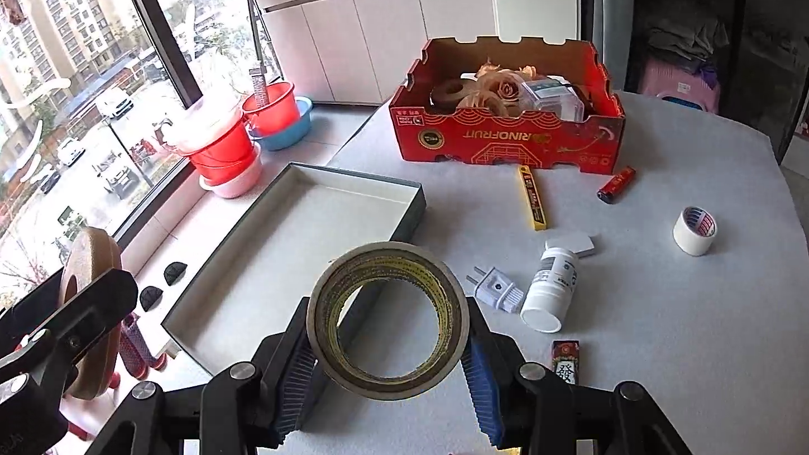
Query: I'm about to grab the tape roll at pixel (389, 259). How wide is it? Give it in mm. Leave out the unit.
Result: 47
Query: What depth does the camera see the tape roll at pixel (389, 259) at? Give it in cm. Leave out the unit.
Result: 10.6
